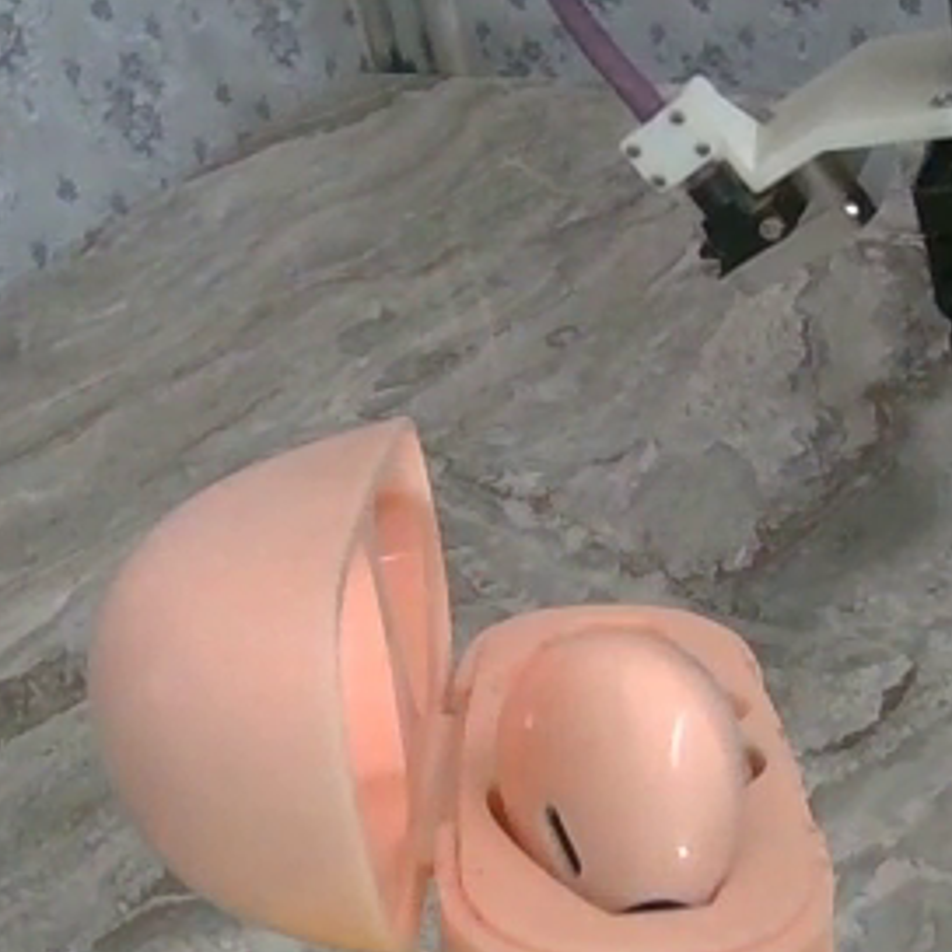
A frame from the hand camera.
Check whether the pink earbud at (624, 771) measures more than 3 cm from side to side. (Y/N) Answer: N
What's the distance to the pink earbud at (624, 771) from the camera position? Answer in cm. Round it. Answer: 7 cm
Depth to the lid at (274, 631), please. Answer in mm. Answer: 70 mm
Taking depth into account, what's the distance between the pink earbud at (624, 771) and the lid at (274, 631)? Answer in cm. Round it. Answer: 2 cm
